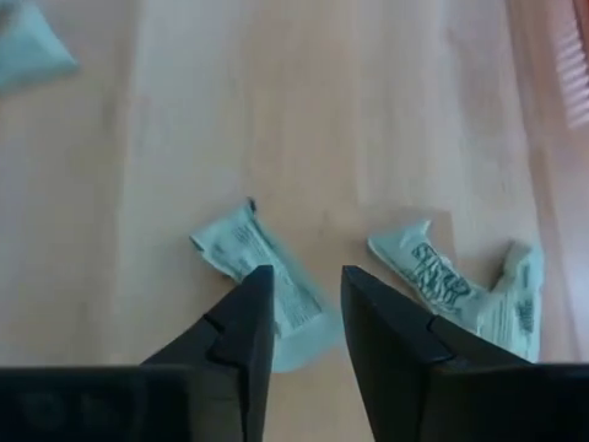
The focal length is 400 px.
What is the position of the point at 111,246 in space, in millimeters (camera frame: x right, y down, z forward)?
(-63, 9, 134)

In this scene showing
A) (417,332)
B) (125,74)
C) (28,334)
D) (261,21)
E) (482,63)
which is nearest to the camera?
(417,332)

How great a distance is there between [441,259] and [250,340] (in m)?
0.108

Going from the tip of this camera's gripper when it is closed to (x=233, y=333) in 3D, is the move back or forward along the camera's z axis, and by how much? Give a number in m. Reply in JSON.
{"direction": "back", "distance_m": 0.041}

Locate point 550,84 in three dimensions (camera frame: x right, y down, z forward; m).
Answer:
(0.126, -0.068, 0.201)

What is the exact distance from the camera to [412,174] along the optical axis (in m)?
0.170

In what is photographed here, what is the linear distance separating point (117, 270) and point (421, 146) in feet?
0.430

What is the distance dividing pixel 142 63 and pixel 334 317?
120mm

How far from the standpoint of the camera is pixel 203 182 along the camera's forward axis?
0.147m

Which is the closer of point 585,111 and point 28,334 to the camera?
point 28,334

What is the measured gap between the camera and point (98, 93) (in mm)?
145

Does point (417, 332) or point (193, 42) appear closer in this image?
point (417, 332)

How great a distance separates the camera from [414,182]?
16.9 cm

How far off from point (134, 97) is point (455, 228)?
0.138 m

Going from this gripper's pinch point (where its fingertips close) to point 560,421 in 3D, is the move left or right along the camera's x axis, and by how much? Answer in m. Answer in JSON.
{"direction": "right", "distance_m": 0.019}

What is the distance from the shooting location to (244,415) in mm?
62

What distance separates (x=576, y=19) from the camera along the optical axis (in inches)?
8.51

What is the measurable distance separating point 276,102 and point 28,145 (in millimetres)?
92

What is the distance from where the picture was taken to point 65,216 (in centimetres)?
13.2

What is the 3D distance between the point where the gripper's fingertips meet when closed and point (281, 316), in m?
0.029

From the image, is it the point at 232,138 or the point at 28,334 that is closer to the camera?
the point at 28,334

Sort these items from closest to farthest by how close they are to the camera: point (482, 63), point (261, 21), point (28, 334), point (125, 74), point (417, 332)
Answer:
point (417, 332) → point (28, 334) → point (125, 74) → point (261, 21) → point (482, 63)

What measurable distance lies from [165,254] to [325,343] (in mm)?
64

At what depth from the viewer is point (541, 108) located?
19.6 centimetres

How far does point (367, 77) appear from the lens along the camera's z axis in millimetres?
175

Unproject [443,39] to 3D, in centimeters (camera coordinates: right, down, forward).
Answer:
(7.1, -8.6, 19.1)

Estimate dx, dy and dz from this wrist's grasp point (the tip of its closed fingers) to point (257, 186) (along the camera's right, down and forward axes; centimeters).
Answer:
(-2.0, -3.1, 4.2)
